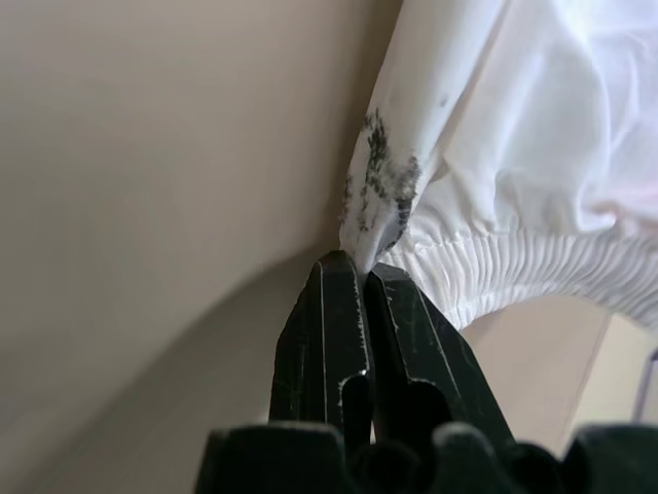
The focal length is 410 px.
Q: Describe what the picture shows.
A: A black gripper's jaws are closed on or right by the dark-smudged end of a white piece, next to white fabric with a gathered edge, against a plain beige-grey background.
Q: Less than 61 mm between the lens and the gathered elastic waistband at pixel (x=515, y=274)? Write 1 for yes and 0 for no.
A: 0
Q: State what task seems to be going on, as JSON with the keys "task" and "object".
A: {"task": "gripping or handling fabric", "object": "white cloth item with a gathered edge"}
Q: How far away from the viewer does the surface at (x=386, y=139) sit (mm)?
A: 71 mm
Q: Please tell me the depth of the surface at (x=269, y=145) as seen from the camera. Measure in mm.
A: 82 mm
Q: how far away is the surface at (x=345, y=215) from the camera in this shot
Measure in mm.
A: 88 mm
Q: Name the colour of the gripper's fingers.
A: Black
